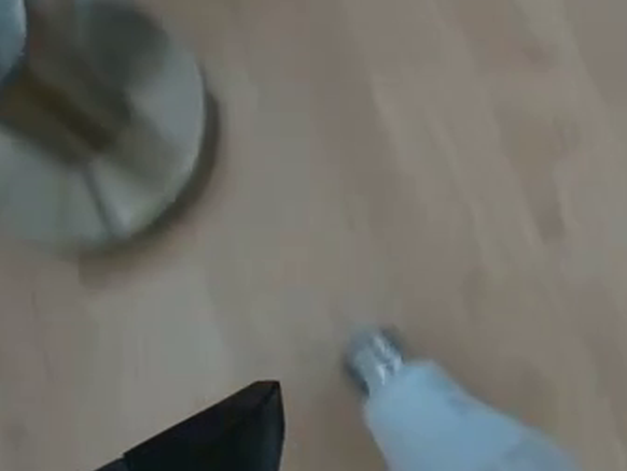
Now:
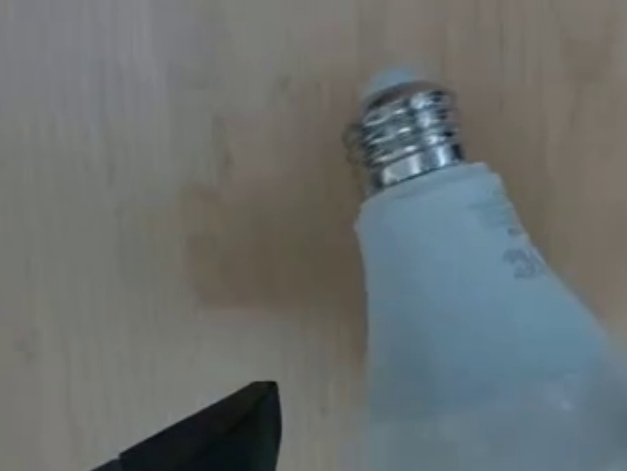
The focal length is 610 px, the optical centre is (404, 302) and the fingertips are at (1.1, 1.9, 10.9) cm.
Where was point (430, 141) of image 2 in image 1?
[388, 356]
